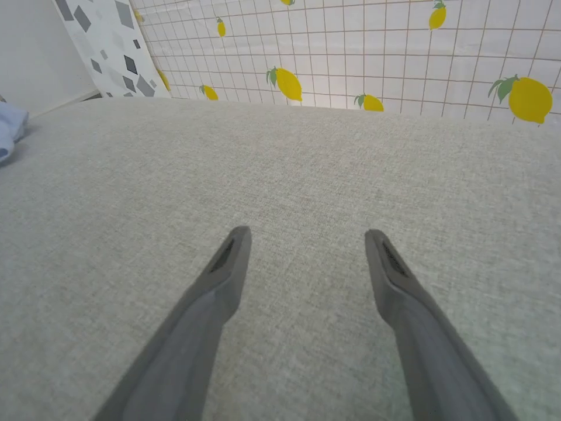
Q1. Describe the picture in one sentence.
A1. Two dark gripper fingers reach over a speckled grey surface, with a white grid-lined backdrop printed with yellow lemons behind it and a bluish item at the left edge.

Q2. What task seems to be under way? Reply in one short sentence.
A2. No clear task is visible, as the gripper is just open over a mostly bare surface.

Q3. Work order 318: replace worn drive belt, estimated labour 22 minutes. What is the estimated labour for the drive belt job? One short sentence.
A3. The estimated labour is 22 minutes.

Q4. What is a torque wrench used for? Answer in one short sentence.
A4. It tightens a bolt or nut to a chosen torque.

Q5. Say the depth of the point at column 77, row 42. Write numbers in words.
A5. one hundred twenty-five centimetres

Q6. I'm checking: the point at column 115, row 151 further than 20 centimetres from the camera?
A6. yes

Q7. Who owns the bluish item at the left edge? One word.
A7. Unknown

